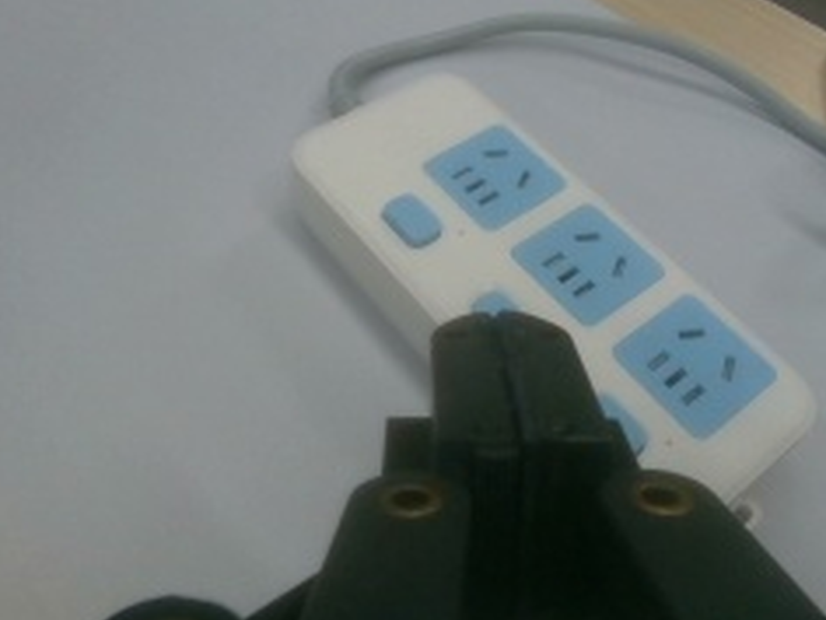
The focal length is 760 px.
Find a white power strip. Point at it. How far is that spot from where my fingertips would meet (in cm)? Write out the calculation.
Where the fingertips would meet: at (485, 370), depth ~ 11.2 cm
White power strip: at (456, 218), depth ~ 23.0 cm
Forward = object depth - fingertip depth = 23.0 - 11.2 = 11.8 cm
Right of the fingertips ~ 0.1 cm
Down from the fingertips ~ -3.9 cm
Total distance = sqrt(forward**2 + right**2 + down**2) = sqrt(11.8**2 + 0.1**2 + (-3.9)**2) = 12.4 cm
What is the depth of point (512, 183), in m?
0.239
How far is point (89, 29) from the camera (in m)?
0.312
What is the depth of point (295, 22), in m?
0.322
